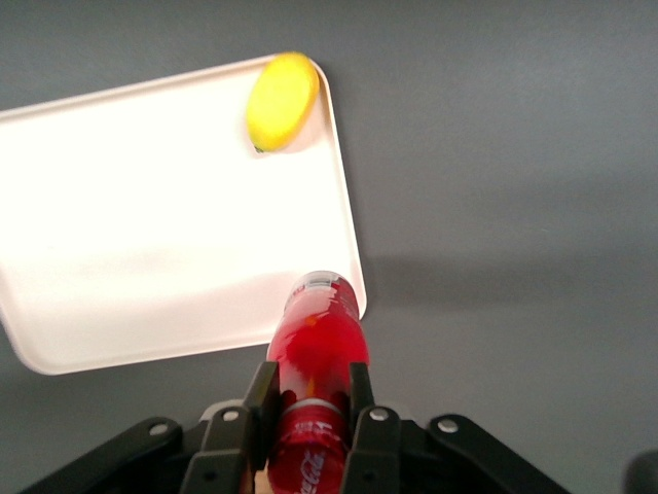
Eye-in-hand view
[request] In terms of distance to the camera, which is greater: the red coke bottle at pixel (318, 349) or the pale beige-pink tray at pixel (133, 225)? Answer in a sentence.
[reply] Of the red coke bottle at pixel (318, 349) and the pale beige-pink tray at pixel (133, 225), the one farther from the camera is the pale beige-pink tray.
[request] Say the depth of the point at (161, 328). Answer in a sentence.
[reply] The range from the camera to the point at (161, 328) is 40.6 centimetres.
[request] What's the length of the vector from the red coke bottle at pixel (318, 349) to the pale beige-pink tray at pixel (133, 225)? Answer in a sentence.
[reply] Between the red coke bottle at pixel (318, 349) and the pale beige-pink tray at pixel (133, 225), the distance is 29.1 centimetres.
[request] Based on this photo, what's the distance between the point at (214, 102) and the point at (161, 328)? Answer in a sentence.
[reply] The vector from the point at (214, 102) to the point at (161, 328) has a length of 23.1 centimetres.
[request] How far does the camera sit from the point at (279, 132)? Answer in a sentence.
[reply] The point at (279, 132) has a depth from the camera of 31.7 centimetres.
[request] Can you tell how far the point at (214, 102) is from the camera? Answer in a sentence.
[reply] The camera depth at the point at (214, 102) is 35.2 centimetres.
